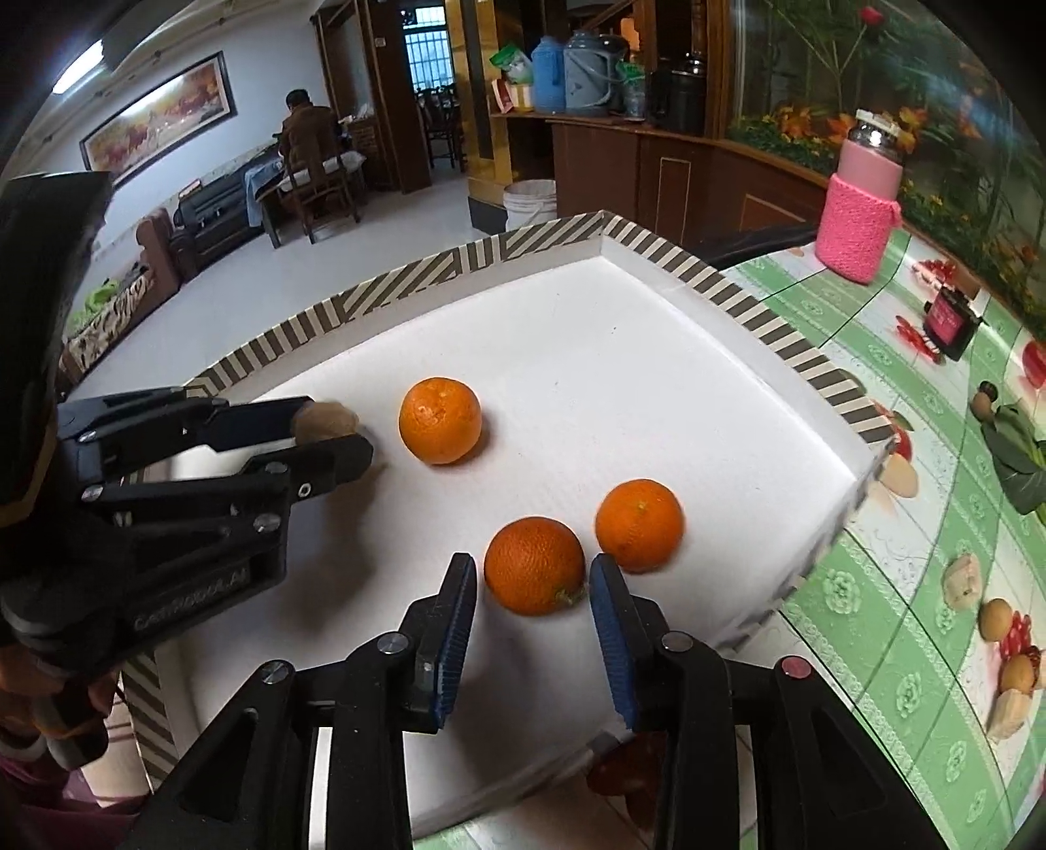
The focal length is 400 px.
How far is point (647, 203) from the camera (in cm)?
113.0
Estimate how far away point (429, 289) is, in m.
0.211
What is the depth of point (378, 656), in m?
0.073
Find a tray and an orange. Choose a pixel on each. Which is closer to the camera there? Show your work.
Tray: at (772, 327), depth ≈ 17.0 cm
Orange: at (535, 566), depth ≈ 11.5 cm
Comparison: 11.5 < 17.0
Answer: orange
